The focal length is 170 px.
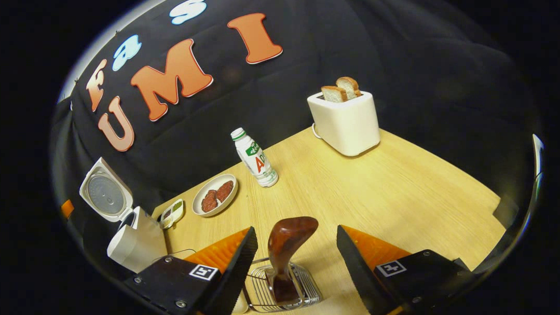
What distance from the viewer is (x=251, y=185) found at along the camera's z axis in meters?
0.518

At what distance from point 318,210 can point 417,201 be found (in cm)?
20.0

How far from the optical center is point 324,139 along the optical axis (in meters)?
0.505

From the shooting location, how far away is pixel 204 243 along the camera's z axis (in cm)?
36.7

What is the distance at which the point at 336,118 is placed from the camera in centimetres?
34.1

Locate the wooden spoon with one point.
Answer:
[285, 257]

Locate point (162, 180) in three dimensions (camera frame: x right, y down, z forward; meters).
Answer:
(-0.683, 0.148, 0.769)

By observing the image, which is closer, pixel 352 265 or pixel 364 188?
pixel 352 265

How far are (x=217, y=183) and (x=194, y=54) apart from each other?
607mm

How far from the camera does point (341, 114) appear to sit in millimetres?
323

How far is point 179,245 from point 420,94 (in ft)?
3.720

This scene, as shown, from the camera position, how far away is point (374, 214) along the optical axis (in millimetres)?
244

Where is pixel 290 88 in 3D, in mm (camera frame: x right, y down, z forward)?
(40, -319, 627)

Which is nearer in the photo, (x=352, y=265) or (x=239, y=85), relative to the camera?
(x=352, y=265)

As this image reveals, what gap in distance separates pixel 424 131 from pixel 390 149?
451 millimetres

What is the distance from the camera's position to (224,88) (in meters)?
0.585

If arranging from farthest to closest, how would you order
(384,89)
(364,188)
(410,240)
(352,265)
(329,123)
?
(384,89) > (329,123) > (364,188) > (410,240) > (352,265)

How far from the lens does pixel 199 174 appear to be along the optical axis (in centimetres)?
77.9

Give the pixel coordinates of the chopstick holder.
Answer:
(284, 287)
